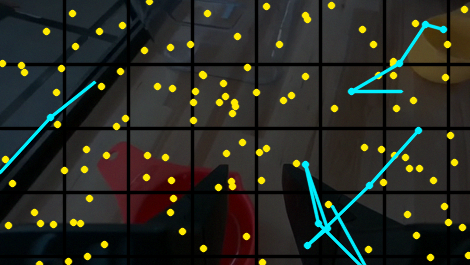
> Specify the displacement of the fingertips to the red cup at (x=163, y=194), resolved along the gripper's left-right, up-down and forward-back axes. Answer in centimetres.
Left by 6.0 cm, then down by 3.8 cm, then forward by 4.1 cm.
